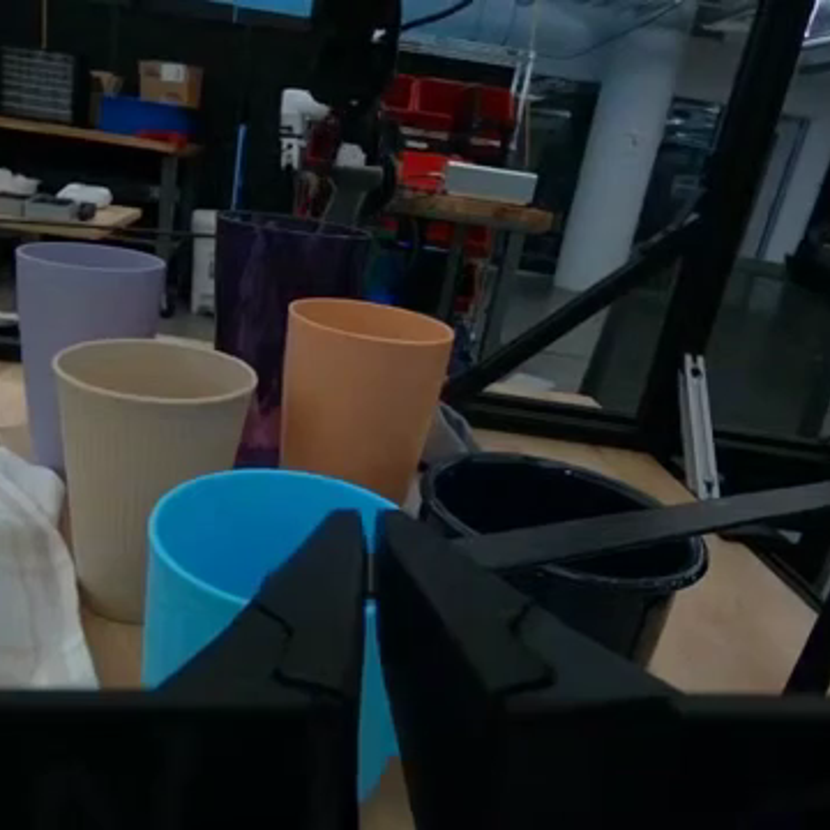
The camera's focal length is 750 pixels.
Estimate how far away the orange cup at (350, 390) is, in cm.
33.9
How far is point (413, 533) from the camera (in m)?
0.095
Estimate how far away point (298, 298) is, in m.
0.405
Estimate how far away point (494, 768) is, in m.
0.062
